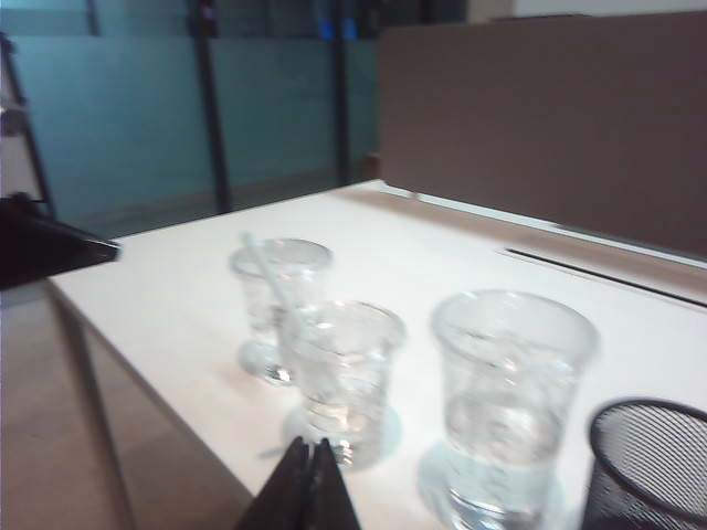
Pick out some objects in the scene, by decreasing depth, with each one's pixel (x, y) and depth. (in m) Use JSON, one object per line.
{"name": "brown partition panel", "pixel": [595, 125], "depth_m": 0.782}
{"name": "white straw", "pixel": [256, 251], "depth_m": 0.457}
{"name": "clear plastic cup", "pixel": [301, 267], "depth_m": 0.442}
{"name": "clear plastic cup", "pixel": [344, 351], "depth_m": 0.355}
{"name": "black mesh pen holder", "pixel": [650, 470], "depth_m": 0.295}
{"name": "clear plastic cup", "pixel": [514, 362], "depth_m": 0.261}

